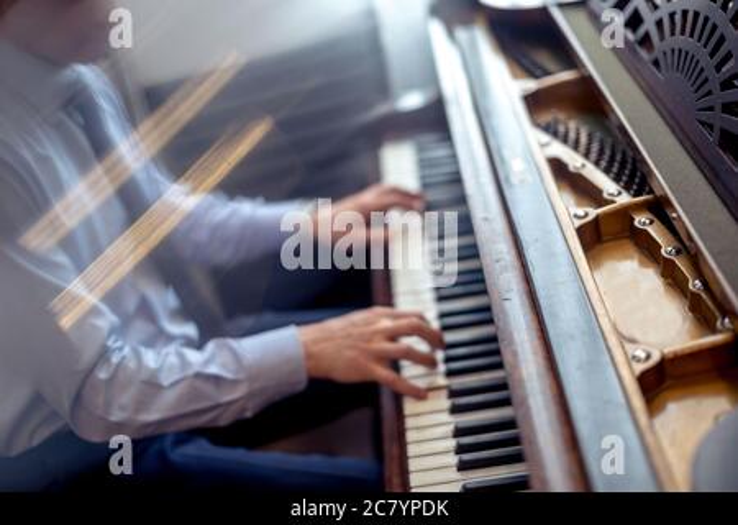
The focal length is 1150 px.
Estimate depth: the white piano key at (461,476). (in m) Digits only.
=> 1.50
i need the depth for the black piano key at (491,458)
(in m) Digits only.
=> 1.50
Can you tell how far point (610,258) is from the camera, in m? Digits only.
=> 1.50
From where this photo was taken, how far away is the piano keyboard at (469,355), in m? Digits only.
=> 1.67
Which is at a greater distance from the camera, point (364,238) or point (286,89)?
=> point (286,89)
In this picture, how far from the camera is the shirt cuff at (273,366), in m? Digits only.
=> 1.64
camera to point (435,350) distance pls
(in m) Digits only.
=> 1.68
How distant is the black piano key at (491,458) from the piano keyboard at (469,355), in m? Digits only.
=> 0.21
